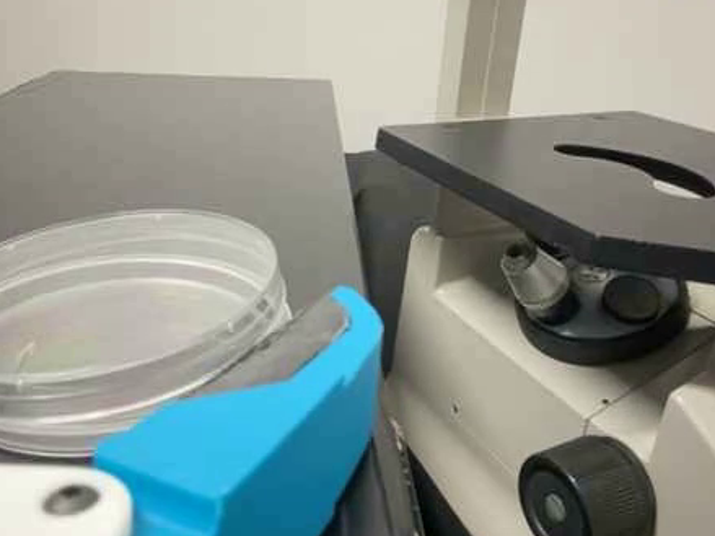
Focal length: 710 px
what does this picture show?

a close-up of a blue and white gripper by a clear round petri dish on a dark surface, with a beige and black microscope on the right.

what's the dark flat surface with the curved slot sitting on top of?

the beige microscope body

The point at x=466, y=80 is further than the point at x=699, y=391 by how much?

Approx. 170 millimetres.

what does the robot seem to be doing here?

it seems to be handling a petri dish, maybe to move it to the microscope.

